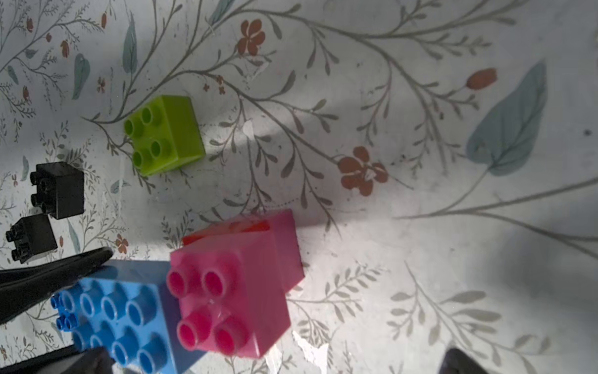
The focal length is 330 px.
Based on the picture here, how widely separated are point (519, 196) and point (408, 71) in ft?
0.172

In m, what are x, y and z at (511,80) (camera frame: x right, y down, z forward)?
(0.065, -0.031, 0.106)

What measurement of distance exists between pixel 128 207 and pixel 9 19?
0.201m

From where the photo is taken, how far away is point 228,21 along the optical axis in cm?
15.4

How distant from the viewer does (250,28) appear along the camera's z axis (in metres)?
0.149

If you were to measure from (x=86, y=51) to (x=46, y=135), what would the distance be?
0.297 feet

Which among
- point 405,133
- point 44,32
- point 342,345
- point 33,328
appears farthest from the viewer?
point 33,328

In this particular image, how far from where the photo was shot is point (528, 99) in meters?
0.105

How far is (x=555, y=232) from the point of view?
0.107 m

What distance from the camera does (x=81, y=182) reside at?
240mm

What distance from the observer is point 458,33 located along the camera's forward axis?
0.111m

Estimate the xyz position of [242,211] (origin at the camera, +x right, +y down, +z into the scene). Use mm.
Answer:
(-29, 11, 168)

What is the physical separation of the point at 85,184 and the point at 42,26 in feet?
0.385

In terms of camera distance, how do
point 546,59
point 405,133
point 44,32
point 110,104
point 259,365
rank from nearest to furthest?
point 546,59 → point 405,133 → point 259,365 → point 110,104 → point 44,32

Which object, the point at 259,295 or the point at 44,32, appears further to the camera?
the point at 44,32

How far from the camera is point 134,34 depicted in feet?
0.617

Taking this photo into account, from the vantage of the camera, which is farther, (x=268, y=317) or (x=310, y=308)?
(x=310, y=308)

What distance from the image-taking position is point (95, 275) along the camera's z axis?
131mm

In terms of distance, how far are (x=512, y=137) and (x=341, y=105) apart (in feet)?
0.192

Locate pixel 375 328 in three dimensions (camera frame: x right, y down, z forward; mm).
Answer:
(31, 55, 142)

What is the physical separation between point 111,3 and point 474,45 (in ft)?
0.660

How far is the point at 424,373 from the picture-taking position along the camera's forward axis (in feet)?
0.444
